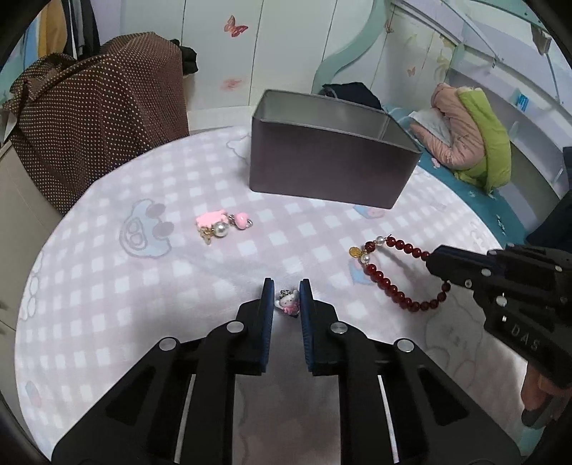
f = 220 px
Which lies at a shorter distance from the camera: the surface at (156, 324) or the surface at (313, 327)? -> the surface at (313, 327)
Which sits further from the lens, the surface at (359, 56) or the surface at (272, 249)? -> the surface at (359, 56)
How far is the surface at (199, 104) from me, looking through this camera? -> approximately 103.6cm
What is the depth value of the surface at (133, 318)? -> approximately 10.7cm
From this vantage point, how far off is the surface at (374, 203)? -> approximately 19.8cm
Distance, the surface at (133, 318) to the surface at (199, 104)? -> approximately 127.5cm
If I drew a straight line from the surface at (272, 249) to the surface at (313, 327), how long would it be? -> approximately 8.2cm
